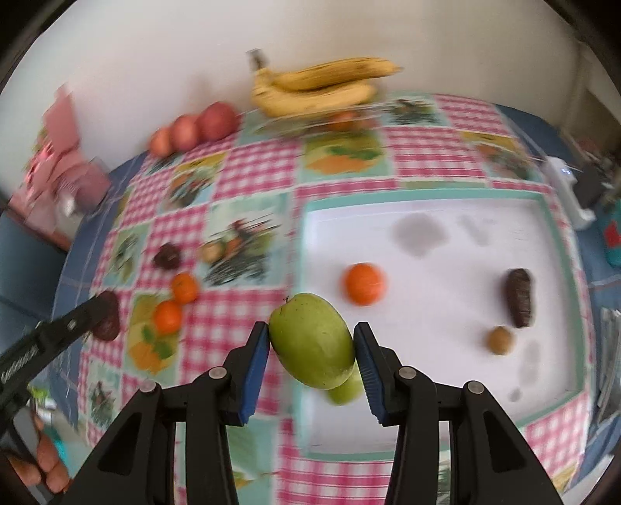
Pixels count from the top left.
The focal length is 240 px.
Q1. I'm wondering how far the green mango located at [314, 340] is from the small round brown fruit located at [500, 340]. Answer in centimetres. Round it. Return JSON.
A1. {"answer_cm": 17}

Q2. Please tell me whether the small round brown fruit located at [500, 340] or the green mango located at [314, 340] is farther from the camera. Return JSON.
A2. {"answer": "small round brown fruit"}

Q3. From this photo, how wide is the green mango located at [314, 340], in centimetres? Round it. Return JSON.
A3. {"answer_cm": 4}

